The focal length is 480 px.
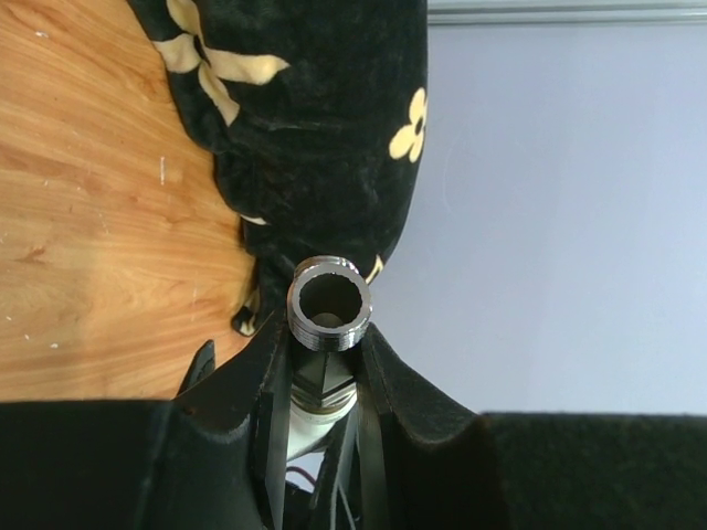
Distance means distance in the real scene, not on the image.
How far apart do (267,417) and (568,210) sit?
0.81m

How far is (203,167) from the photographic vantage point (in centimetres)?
51.4

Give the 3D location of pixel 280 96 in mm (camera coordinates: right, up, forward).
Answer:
(-66, 151, 425)

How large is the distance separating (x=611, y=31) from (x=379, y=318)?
2.004ft

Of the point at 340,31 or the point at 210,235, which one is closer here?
the point at 340,31

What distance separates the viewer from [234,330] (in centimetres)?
63.0

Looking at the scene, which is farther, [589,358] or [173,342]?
[589,358]

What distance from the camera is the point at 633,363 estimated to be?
763mm

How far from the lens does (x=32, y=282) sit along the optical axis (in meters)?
0.32

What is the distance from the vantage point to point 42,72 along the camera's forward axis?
308mm

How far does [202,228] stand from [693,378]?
0.75 m

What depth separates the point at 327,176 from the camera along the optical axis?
1.650ft

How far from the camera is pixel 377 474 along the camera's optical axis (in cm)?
9.1

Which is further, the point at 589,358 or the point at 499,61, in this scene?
the point at 499,61

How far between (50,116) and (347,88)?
0.790ft

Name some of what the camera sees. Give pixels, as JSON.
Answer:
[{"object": "threaded metallic ring", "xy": [329, 304]}]

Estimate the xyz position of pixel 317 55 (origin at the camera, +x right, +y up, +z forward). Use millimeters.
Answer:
(-31, 176, 399)

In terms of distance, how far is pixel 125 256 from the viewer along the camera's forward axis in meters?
0.41
